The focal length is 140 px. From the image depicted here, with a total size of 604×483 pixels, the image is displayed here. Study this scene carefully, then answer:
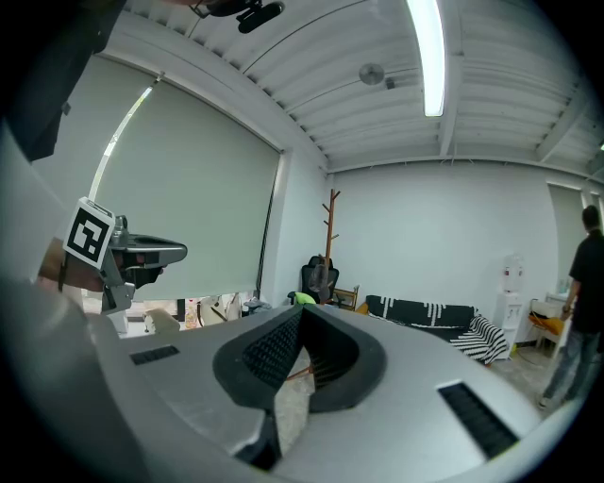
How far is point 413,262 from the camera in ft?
6.107

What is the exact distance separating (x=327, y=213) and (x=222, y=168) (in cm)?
207.2

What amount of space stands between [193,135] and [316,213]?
7.111ft

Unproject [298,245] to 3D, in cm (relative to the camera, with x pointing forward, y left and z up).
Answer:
(219.2, 8.3, -12.2)

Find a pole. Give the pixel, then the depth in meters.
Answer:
(329, 232), 1.189 meters

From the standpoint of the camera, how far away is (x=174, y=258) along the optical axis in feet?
0.546

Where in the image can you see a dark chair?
(307, 274)

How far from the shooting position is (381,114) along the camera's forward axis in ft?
4.788

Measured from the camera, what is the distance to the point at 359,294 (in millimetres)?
2266

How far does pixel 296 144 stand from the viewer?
2.070m

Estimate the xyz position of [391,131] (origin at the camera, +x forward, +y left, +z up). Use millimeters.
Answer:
(1698, -1339, 1638)

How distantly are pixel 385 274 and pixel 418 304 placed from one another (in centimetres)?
67.9

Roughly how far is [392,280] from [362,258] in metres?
0.597

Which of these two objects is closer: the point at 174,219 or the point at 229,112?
the point at 174,219

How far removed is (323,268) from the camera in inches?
44.47

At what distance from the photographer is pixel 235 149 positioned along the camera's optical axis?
1.551 meters

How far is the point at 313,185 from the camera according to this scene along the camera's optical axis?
2.519 meters

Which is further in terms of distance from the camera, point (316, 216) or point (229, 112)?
point (316, 216)

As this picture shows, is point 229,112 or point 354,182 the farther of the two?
point 354,182
